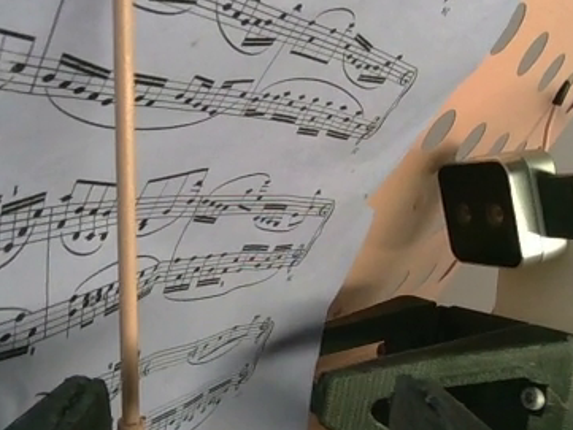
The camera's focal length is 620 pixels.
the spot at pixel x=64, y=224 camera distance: 0.109 meters
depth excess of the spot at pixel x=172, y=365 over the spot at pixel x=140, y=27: 0.075 meters
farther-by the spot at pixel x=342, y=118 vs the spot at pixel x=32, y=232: 0.066 meters
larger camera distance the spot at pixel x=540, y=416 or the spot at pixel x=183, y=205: the spot at pixel x=540, y=416
